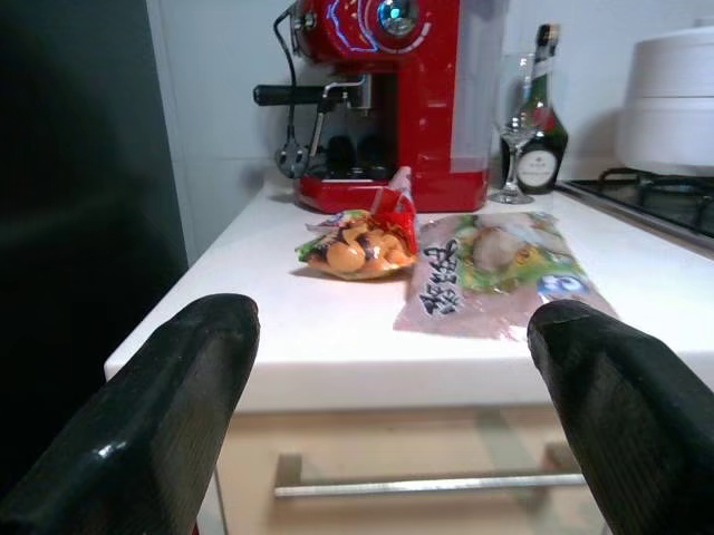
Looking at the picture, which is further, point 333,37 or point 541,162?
point 541,162

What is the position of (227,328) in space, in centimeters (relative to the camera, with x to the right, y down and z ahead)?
(-2.5, 1.1, 8.4)

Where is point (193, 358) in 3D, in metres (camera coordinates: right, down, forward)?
(-0.026, 0.014, 0.070)

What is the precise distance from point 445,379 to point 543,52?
22.63 inches

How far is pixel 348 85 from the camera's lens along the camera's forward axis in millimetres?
575

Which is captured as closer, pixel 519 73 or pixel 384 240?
pixel 384 240

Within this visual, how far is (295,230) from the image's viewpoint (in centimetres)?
50.5

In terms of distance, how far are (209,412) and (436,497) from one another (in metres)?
0.287

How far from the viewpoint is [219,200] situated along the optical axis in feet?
2.592

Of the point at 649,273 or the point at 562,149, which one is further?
the point at 562,149

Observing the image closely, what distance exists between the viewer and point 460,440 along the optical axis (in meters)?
0.296

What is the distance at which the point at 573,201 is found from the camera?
59.6 cm

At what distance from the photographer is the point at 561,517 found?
1.088ft

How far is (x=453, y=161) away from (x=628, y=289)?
11.62 inches

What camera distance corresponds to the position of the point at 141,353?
71 mm

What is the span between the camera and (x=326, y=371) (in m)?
0.263

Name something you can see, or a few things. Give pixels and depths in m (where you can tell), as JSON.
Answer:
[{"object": "red coffee machine", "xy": [385, 106], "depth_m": 0.603}, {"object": "small orange snack bag", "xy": [354, 244], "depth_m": 0.349}, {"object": "dark bottle", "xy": [542, 123], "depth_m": 0.656}, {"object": "wine glass", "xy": [519, 144]}]
